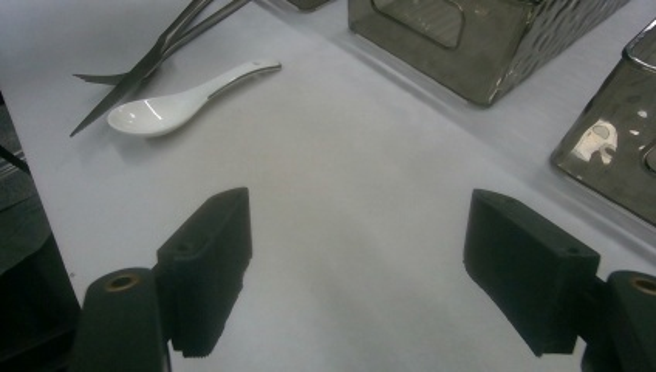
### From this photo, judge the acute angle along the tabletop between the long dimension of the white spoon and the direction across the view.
Around 38°.

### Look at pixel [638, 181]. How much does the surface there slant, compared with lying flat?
Around 90°.

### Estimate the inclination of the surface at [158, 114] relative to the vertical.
Around 63°.

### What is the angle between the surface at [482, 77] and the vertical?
Around 1°.

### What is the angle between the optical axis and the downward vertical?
Around 34°.

